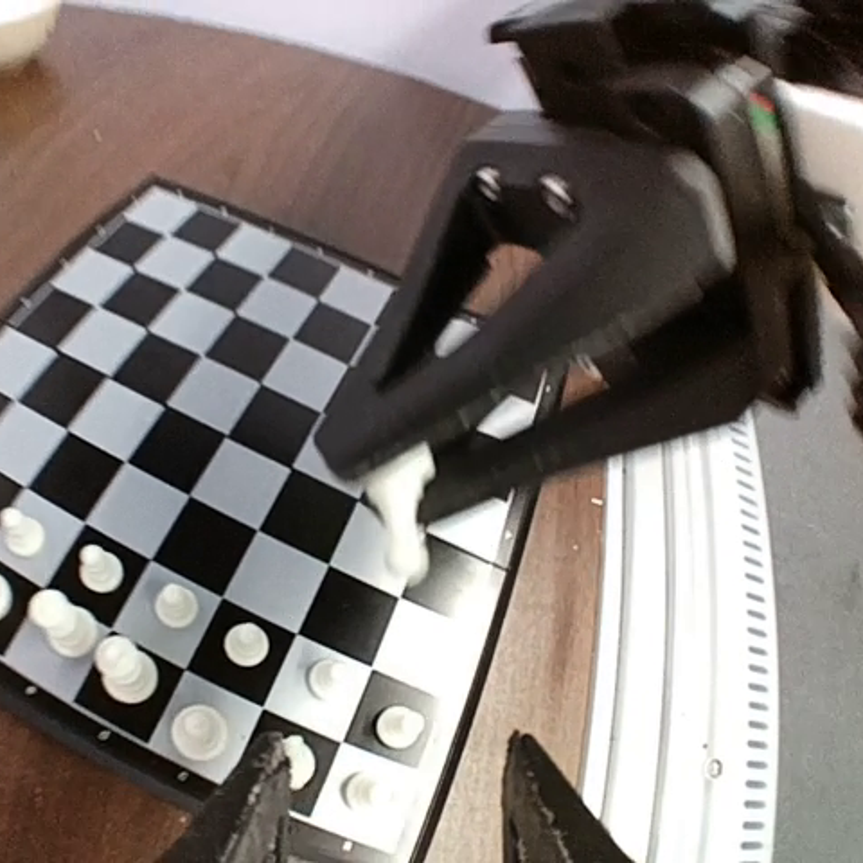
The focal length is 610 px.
From the wrist camera, does the board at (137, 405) show up left or right of the gripper? Pretty sure it's left.
how far in front of the tool tip is the board, along the approach
In cm, please. 17.1 centimeters from the fingertips.
